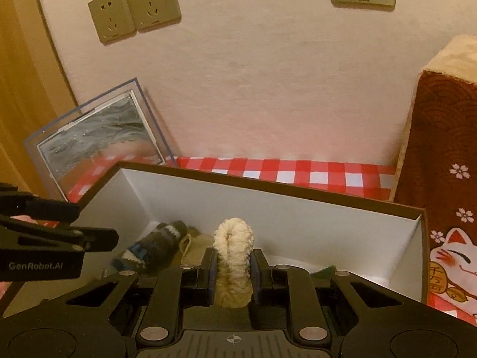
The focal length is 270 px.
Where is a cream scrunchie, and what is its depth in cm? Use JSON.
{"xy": [234, 236], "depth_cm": 14.5}
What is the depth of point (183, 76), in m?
0.403
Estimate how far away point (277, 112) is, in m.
0.399
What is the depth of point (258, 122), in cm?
42.1
